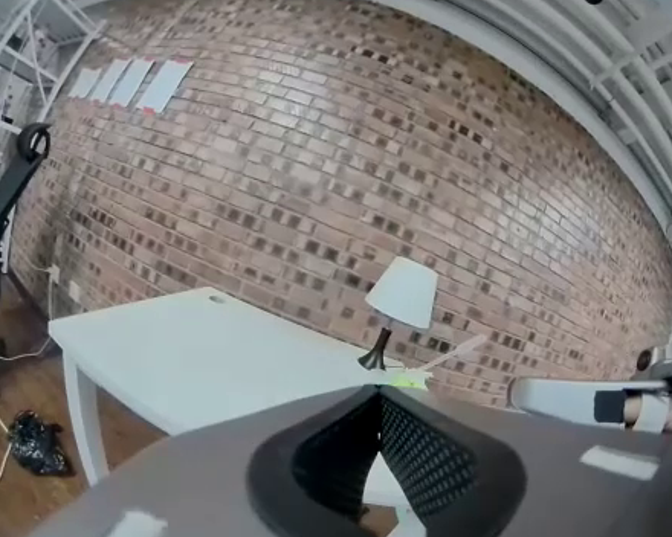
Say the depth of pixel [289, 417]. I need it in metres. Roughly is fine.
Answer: 0.08 m
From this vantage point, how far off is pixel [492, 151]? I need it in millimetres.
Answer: 818 mm
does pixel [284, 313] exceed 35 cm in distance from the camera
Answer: yep
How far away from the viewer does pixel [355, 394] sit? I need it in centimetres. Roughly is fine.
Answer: 10 cm
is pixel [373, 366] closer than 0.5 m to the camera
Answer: nope
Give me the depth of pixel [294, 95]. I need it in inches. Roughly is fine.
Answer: 33 in
